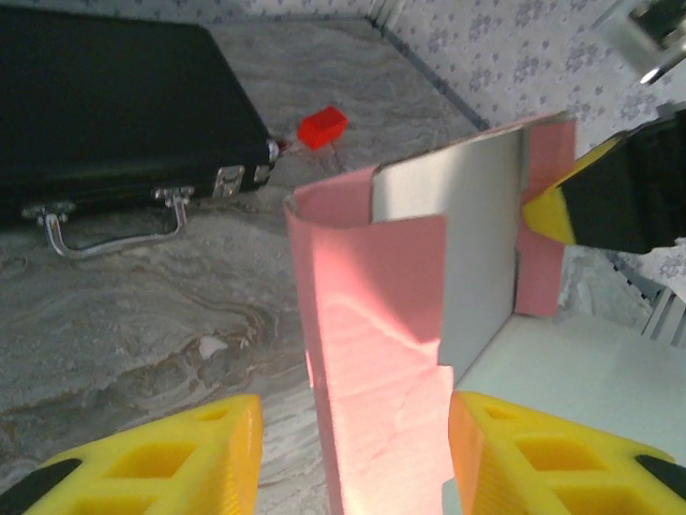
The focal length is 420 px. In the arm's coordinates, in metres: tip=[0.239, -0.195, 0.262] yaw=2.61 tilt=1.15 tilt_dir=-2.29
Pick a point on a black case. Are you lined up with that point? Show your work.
Black case: pixel (120, 109)
Going straight down, the gripper lands: below the picture
Error right in the picture ≈ -0.143 m
Error up in the picture ≈ 0.289 m
Picture right, in the arm's axes = (cos(yaw), sin(yaw)) = (cos(2.61), sin(2.61)) = (-0.862, 0.507)
Picture up, in the arm's axes = (-sin(yaw), cos(yaw)) = (-0.507, -0.862)
Move = error right × picture right + error up × picture up = -0.143 × (-0.862, 0.507) + 0.289 × (-0.507, -0.862) = (-0.023, -0.322) m
Goal = tip + move = (0.239, -0.195) + (-0.023, -0.322) = (0.216, -0.517) m
Distance to move = √((-0.023)² + (-0.322)²) = 0.323 m
Lined up (within 0.02 m)? 0.323 ≥ 0.02, so no
